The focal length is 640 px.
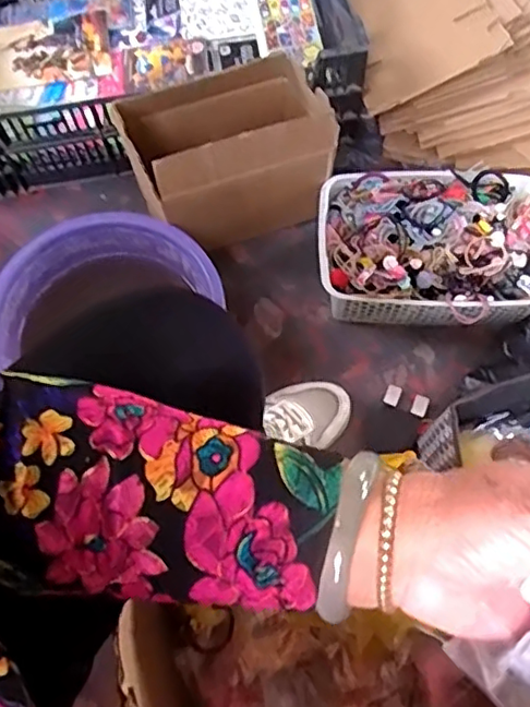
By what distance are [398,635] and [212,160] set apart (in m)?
0.551

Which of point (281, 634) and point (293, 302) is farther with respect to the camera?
point (293, 302)

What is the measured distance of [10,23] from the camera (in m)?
1.061

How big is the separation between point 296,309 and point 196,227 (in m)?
0.179

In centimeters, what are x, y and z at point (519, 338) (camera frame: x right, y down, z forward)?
(33.0, -2.0, 83.6)

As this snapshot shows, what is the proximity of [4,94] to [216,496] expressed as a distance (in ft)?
3.054

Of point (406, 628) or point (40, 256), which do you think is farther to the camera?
point (40, 256)

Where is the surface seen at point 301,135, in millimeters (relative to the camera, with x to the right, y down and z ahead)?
(44, -260, 756)

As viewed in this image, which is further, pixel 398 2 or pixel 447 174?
pixel 398 2

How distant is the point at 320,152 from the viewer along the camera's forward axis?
2.572 ft

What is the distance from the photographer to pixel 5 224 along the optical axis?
997 mm

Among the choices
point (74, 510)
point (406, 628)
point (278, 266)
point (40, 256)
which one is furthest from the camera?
point (278, 266)

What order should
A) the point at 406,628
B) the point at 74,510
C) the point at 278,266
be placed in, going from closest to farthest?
1. the point at 74,510
2. the point at 406,628
3. the point at 278,266

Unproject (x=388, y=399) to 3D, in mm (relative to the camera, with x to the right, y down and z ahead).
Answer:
(159, 59, 829)

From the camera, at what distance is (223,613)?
2.153 feet

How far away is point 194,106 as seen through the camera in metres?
0.814

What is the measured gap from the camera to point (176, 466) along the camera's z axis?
0.283m

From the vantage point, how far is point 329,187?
0.854 metres

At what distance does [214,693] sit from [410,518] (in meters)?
0.486

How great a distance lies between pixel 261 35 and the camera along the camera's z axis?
3.245ft

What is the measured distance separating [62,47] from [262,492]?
37.72 inches

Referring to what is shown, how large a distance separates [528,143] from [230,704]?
2.621 feet

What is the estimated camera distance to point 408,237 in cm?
78.8
